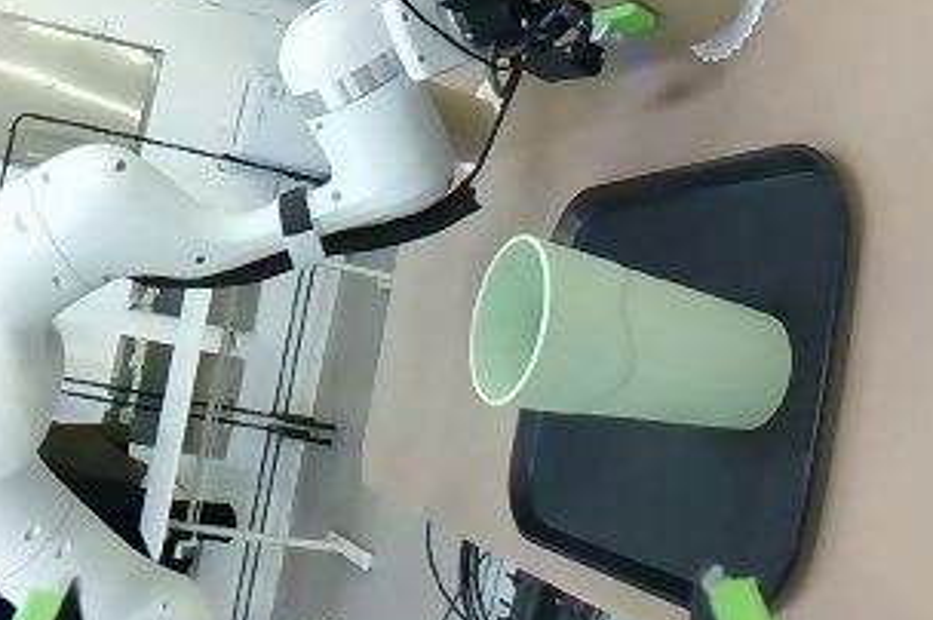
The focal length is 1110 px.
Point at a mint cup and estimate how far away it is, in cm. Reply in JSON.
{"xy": [578, 336], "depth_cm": 51.0}
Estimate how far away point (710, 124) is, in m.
0.69
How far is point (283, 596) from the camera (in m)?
4.21
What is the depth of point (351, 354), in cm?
419.1
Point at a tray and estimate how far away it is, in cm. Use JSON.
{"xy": [652, 504], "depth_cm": 66.4}
